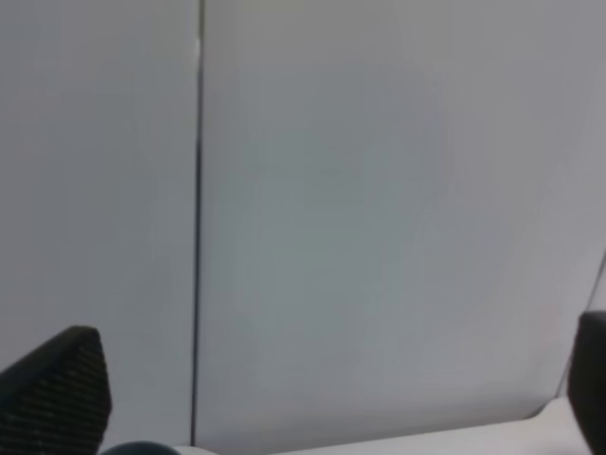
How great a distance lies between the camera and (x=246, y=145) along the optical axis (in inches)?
16.59

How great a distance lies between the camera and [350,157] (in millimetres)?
451

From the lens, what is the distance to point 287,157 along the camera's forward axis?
43.5 cm

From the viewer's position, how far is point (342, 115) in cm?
43.5

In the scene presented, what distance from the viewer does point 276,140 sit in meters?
0.427
